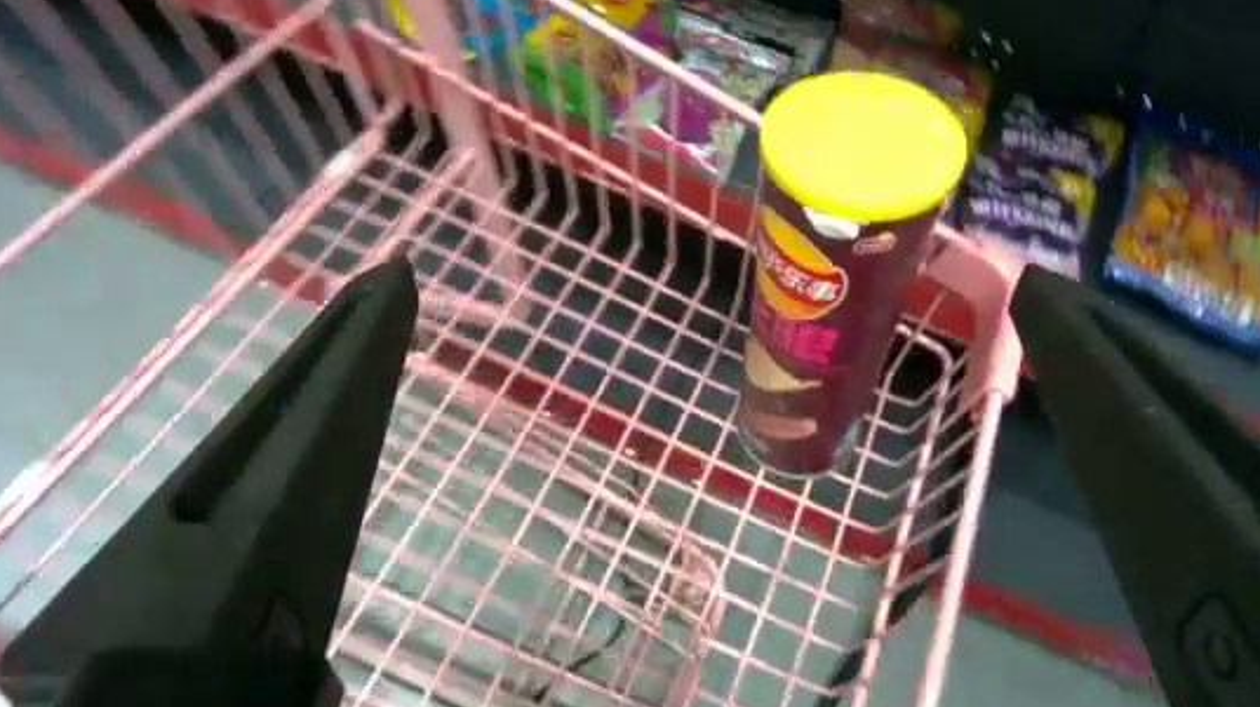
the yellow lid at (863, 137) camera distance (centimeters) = 26.2
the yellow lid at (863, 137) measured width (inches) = 2.7
